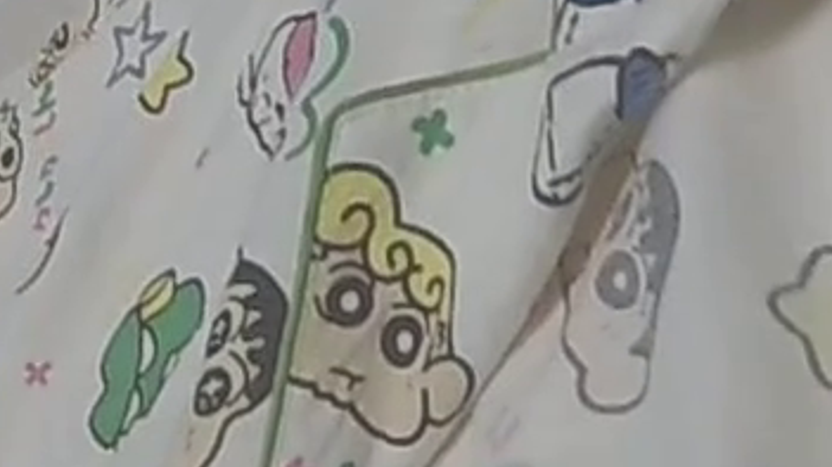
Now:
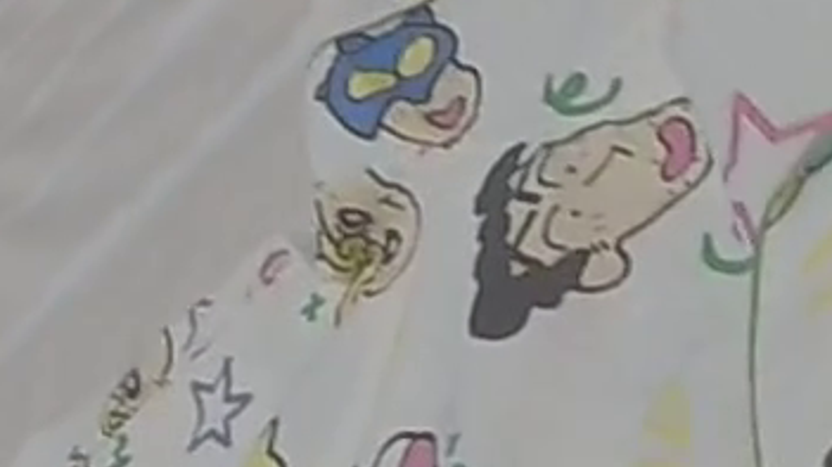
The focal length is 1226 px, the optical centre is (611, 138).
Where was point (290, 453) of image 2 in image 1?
[196, 60]
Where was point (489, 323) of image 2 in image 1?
out of view
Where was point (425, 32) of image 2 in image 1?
out of view
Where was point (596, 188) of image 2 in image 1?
out of view
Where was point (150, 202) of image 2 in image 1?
out of view
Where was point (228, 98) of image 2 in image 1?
out of view
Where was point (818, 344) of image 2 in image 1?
out of view
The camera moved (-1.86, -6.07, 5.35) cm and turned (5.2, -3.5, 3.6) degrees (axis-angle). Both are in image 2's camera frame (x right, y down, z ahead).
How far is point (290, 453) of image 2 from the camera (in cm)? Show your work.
In image 1: (196, 60)
Lens distortion: too large to triangulate
Estimated depth ≈ 28.3 cm
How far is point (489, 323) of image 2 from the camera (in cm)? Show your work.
In image 1: out of view, so can't triangulate
Estimated depth ≈ 24.3 cm
